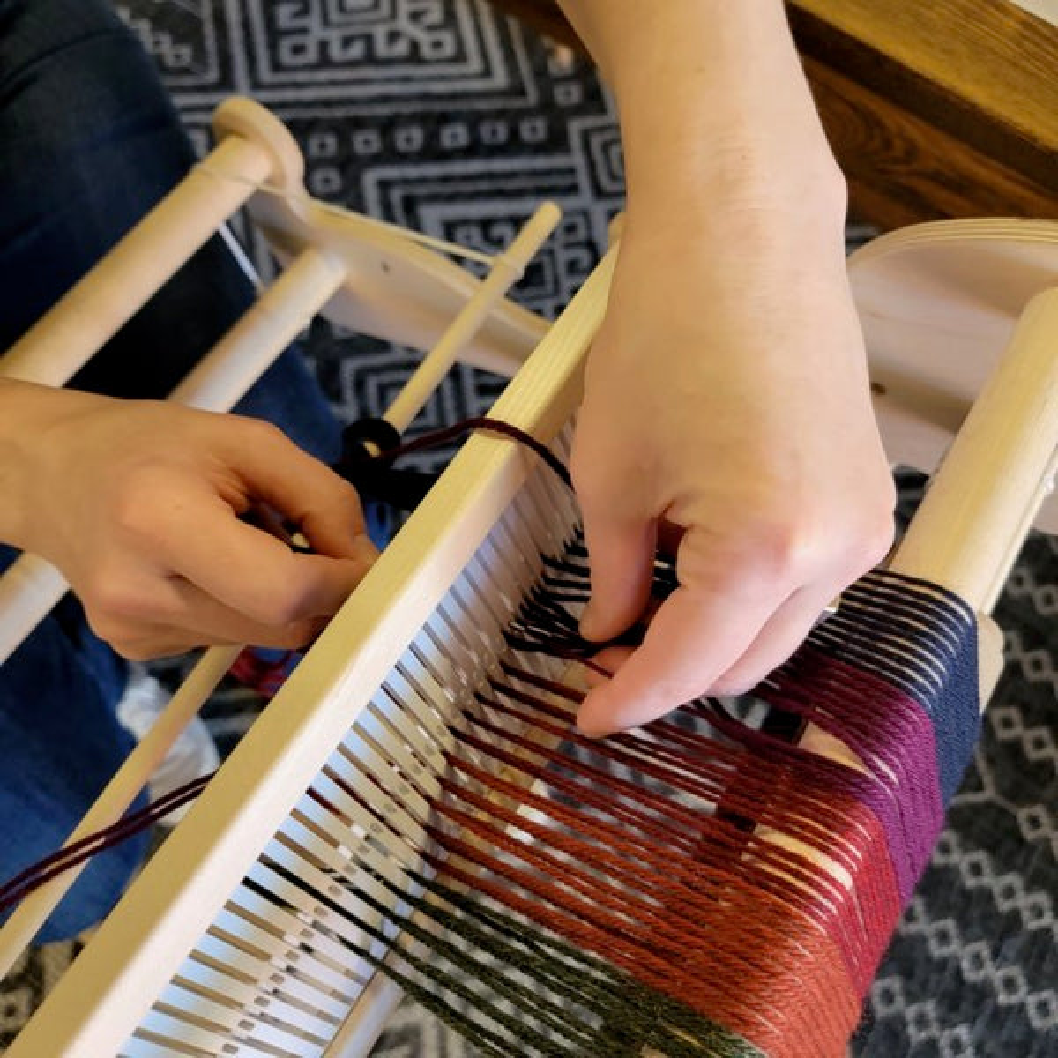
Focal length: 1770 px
the wooden dowel near (473, 316) depth (from camera): 68.4 centimetres
pixel (824, 399) ↔ the wooden dowel near (473, 316) distance: 27.5 centimetres
depth of pixel (559, 628): 55.6 centimetres
pixel (92, 29) observed depth: 70.1 centimetres
pixel (824, 399) z-depth: 43.1 centimetres
